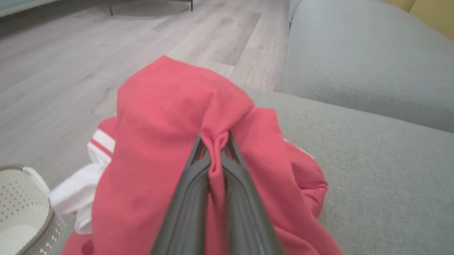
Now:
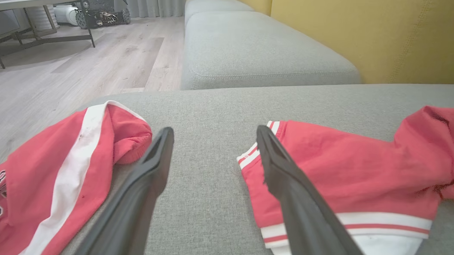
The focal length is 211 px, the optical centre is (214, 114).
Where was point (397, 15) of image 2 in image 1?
out of view
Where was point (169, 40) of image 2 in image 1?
[266, 18]
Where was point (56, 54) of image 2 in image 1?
[156, 11]
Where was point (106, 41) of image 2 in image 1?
[203, 6]
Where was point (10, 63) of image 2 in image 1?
[117, 12]
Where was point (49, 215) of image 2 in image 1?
out of view
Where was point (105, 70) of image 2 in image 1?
[199, 38]
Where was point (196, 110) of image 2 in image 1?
[367, 155]
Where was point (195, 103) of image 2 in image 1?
[359, 138]
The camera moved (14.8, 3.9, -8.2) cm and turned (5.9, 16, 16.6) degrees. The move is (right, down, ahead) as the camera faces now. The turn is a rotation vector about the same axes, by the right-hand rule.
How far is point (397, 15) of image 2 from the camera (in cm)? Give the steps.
Match in image 1: out of view, so can't triangulate
Depth ≈ 56.1 cm
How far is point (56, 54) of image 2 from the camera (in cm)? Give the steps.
Match in image 1: (156, 11)
Lens distortion: small
Without the rotation = (156, 11) rotated by (-5.9, -16, -16.6) degrees = (62, 55)
Disparity in x = 62 − 56 = 6 px, too small to triangulate
Depth ≈ 180.8 cm
